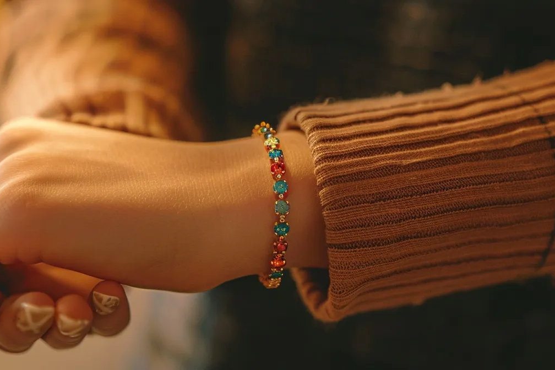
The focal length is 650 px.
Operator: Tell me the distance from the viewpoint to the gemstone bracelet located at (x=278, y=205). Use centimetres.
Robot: about 23.4 centimetres
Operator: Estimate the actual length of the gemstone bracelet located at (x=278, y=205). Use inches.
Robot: about 2.4 inches
